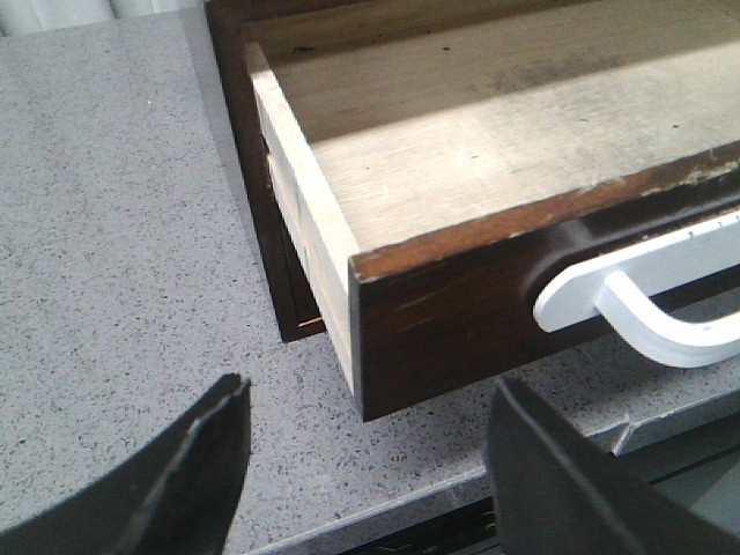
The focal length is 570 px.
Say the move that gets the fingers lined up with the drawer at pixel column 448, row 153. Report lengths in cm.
4.1 to the right and 2.0 up
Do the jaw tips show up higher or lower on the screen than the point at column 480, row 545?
higher
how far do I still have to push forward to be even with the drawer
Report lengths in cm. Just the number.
18.3
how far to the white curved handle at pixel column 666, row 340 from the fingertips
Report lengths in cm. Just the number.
9.3
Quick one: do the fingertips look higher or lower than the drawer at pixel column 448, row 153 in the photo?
lower
